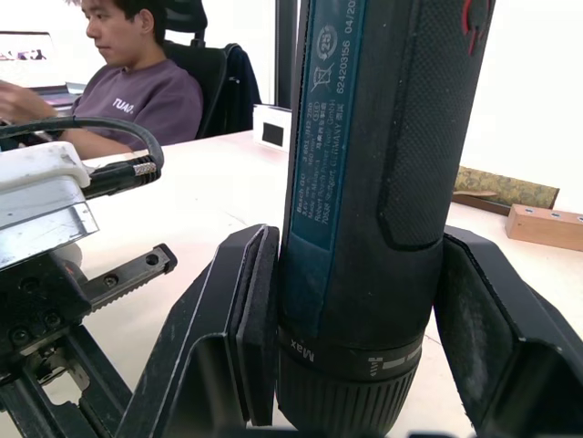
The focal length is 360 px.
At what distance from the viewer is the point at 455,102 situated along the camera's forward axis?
0.206ft

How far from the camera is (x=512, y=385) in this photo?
0.059 metres

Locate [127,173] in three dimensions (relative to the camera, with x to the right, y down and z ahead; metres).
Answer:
(-0.055, -0.014, 0.119)

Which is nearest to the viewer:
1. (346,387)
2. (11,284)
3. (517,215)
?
(346,387)

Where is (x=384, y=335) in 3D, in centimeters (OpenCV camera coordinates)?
(2.0, 2.5, 7.6)

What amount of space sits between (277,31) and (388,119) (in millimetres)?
941

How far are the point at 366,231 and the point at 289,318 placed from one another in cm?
2.9

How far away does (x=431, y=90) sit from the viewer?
6.0 centimetres

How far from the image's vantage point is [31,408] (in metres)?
0.111

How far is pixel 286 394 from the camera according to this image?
0.092 m

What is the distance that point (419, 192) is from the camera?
0.066 metres

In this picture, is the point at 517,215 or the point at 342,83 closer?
the point at 342,83

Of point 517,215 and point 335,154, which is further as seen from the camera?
point 517,215

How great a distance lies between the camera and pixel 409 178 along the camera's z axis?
64 millimetres

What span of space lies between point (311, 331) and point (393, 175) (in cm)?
3.8

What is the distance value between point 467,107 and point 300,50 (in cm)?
3.3

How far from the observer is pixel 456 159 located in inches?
2.68

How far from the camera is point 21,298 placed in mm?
113

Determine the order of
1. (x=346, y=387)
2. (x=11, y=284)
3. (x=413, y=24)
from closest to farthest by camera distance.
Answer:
(x=413, y=24), (x=346, y=387), (x=11, y=284)

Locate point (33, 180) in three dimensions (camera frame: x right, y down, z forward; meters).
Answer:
(-0.064, -0.009, 0.088)

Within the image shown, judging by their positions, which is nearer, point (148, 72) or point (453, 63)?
point (453, 63)

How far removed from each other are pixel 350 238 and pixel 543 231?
1.321 ft
